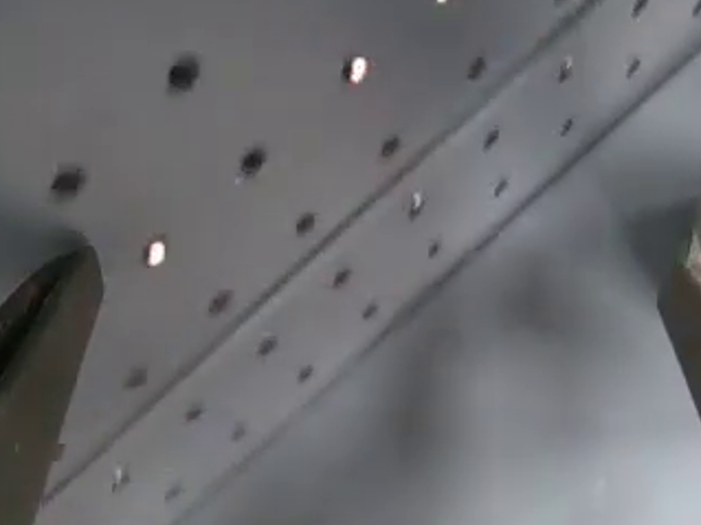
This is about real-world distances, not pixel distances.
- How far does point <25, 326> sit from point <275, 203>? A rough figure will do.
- 0.06 m.
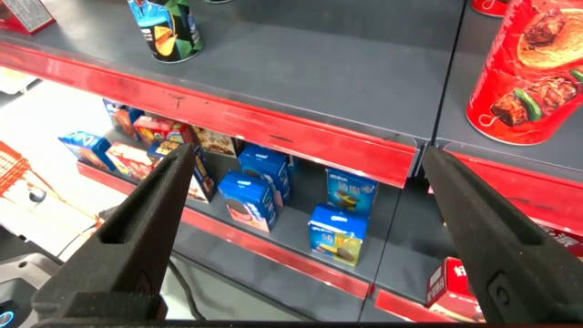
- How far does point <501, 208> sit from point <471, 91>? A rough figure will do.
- 0.24 m.
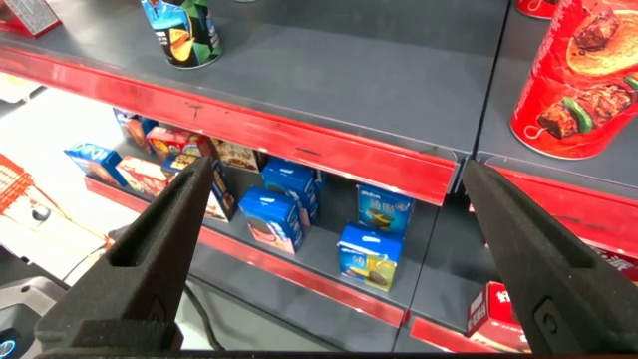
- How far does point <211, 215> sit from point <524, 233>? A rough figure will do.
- 0.71 m.
